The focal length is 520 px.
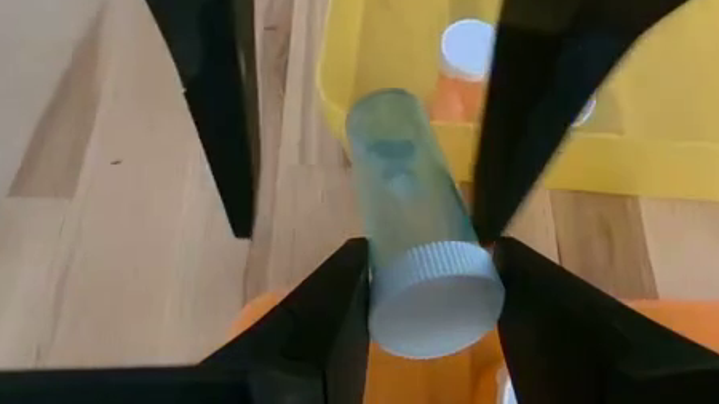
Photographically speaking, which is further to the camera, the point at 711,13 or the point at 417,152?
the point at 711,13

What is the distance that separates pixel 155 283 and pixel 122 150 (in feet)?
0.229

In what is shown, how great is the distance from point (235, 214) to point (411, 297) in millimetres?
41

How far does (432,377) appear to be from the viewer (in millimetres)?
220

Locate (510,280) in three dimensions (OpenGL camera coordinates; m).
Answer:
(0.026, -0.014, -0.090)

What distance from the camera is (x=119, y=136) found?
26.1 cm

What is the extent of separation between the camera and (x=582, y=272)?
234 mm

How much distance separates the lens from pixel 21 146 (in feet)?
0.852

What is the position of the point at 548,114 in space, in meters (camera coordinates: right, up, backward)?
(0.033, 0.015, -0.087)

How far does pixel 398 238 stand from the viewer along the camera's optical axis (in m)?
0.096

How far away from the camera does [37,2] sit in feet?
0.957

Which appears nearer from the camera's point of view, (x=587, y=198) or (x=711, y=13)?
(x=587, y=198)

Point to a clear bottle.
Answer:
[411,243]

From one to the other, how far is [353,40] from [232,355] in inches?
8.99

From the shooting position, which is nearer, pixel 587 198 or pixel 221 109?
pixel 221 109

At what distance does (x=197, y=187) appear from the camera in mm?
251

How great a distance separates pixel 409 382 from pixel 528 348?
14.5cm

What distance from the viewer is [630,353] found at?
60 millimetres
